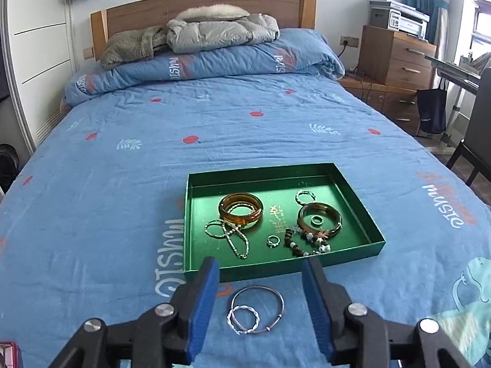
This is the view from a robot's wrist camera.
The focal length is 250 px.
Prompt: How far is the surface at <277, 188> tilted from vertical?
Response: 88 deg

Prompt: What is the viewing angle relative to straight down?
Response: 52 deg

